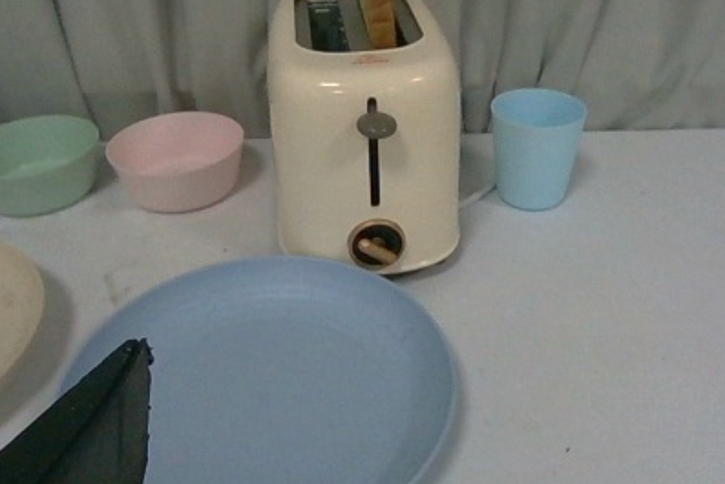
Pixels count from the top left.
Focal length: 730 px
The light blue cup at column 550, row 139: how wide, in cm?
about 6.5 cm
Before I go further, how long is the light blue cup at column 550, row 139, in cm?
about 10.3 cm
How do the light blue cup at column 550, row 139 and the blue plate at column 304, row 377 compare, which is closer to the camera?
the blue plate
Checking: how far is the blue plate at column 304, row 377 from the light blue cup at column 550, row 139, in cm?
about 26.7 cm
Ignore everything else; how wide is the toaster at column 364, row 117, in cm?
about 12.5 cm
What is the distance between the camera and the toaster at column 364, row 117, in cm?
about 45.0 cm
